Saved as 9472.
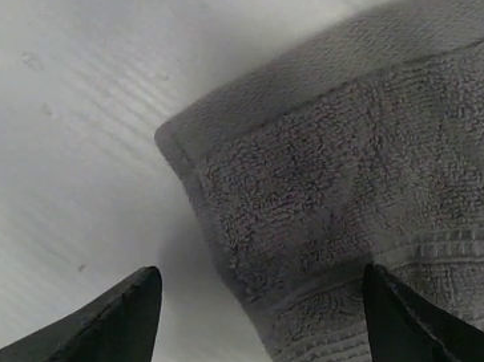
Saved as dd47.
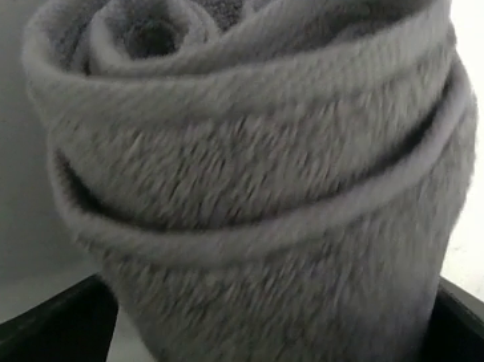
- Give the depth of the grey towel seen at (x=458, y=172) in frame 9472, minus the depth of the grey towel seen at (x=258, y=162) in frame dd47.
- 6.2 cm
